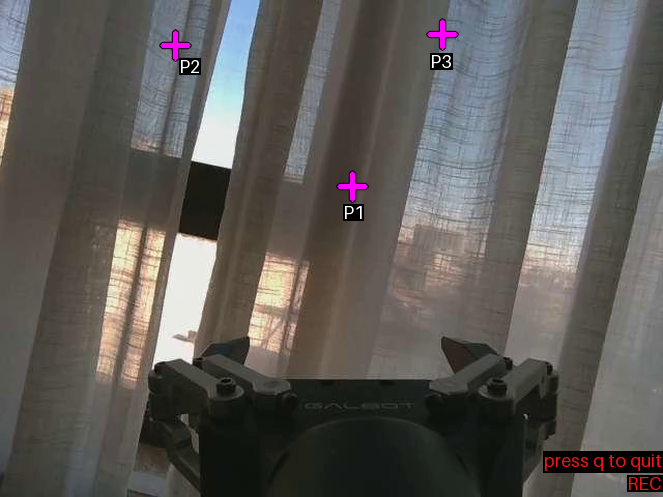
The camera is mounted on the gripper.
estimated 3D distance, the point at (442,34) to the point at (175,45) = 7.8 ft.
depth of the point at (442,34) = 11.4 ft.
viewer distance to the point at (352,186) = 11.3 ft.
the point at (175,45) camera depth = 11.9 ft.
